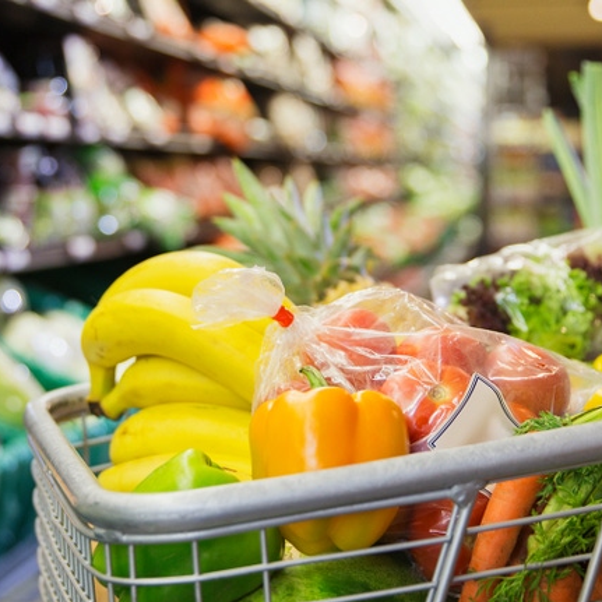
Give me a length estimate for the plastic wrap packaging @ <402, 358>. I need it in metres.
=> Around 0.236 metres
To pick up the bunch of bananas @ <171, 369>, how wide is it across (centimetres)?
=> Around 12.3 centimetres
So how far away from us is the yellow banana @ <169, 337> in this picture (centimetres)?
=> Around 91.7 centimetres
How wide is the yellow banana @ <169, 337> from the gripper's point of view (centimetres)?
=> Around 3.9 centimetres
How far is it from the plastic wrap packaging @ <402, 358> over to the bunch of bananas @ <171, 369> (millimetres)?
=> Around 160 millimetres
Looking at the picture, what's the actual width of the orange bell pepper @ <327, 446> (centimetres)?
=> Around 8.2 centimetres
